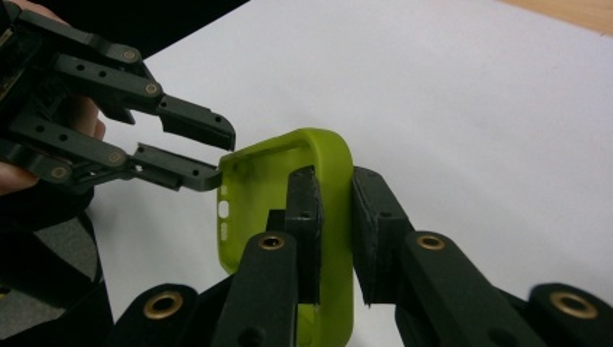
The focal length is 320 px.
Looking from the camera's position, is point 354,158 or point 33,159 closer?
point 33,159

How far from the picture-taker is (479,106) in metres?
0.28

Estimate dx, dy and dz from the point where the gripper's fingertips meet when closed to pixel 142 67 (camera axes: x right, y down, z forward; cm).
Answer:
(-9.7, -6.4, 5.7)

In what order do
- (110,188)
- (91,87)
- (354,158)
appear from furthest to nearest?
1. (110,188)
2. (354,158)
3. (91,87)

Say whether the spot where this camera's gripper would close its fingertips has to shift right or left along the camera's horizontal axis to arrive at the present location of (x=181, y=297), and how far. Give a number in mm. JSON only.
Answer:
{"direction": "left", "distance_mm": 32}

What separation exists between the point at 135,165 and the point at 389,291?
13.9 cm

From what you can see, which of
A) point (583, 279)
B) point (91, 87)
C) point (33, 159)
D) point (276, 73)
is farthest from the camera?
point (276, 73)

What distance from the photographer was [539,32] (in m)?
0.32

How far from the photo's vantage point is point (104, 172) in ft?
0.48

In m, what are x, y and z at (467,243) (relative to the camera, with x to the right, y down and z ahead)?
(0.113, 0.049, 0.219)

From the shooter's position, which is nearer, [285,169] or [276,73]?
[285,169]

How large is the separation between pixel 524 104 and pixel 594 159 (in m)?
0.07

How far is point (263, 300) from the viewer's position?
0.05 m

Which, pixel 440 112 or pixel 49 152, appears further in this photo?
pixel 440 112

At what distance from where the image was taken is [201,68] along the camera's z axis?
1.380ft

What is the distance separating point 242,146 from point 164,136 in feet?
0.34

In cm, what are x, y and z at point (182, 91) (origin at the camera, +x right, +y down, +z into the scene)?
(-15.7, -10.4, 40.1)

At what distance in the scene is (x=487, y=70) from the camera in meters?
0.30

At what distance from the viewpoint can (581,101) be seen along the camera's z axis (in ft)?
0.85

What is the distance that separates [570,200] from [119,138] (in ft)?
1.46

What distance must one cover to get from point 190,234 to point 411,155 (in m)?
0.20

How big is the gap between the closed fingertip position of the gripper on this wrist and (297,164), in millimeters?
32

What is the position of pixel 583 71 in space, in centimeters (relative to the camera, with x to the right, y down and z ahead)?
(24.6, -9.0, 27.7)

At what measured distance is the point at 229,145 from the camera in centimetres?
17.0

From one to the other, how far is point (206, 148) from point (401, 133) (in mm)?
198

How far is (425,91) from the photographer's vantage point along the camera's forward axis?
0.31m

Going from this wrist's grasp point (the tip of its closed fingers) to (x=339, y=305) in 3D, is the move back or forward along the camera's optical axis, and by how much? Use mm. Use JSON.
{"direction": "back", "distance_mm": 20}
